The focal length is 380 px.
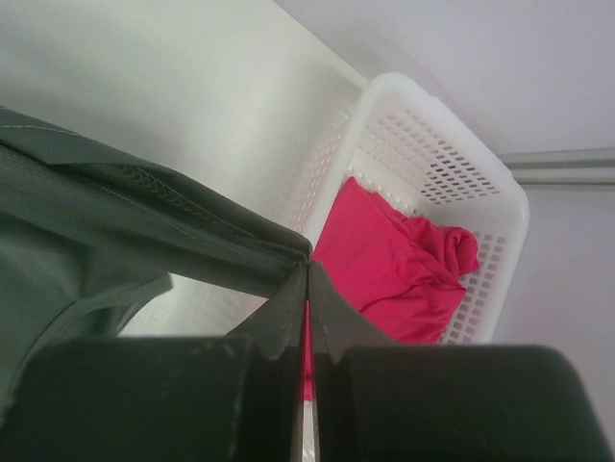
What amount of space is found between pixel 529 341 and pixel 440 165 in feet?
0.656

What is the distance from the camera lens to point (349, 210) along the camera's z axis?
385mm

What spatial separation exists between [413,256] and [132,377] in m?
0.418

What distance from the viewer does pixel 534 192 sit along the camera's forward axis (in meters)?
0.432

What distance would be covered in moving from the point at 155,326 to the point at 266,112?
0.213 metres

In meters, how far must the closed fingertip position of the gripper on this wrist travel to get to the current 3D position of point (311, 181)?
0.196

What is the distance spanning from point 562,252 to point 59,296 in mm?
461

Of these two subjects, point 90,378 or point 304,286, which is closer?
point 90,378

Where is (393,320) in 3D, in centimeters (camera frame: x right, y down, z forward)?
(9.5, 9.5, 42.1)

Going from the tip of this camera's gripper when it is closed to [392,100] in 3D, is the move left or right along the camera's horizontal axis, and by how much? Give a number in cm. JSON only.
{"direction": "right", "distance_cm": 6.9}

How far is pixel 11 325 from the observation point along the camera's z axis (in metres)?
0.266

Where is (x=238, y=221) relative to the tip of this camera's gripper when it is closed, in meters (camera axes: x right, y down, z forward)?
(-0.029, -0.024, 0.013)

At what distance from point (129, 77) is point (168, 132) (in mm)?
48

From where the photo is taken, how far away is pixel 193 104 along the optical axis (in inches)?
12.22

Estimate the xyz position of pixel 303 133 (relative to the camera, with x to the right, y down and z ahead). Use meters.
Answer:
(-0.005, -0.100, 0.367)

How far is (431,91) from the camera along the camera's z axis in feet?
1.239

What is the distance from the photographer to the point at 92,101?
0.273m

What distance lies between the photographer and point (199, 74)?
1.019 ft

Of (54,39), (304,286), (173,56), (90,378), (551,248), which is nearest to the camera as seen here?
(90,378)

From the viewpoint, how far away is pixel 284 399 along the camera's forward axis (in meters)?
0.053

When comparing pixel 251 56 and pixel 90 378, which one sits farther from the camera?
pixel 251 56

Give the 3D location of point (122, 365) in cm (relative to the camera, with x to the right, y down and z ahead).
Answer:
(-1.6, 1.1, 3.3)

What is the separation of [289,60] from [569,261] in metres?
0.341

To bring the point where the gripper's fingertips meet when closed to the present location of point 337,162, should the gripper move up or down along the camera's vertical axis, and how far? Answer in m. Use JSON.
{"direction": "up", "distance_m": 0.069}

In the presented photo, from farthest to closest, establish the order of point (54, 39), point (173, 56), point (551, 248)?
1. point (551, 248)
2. point (173, 56)
3. point (54, 39)

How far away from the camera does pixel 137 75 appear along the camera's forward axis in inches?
11.28

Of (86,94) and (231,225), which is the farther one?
(86,94)
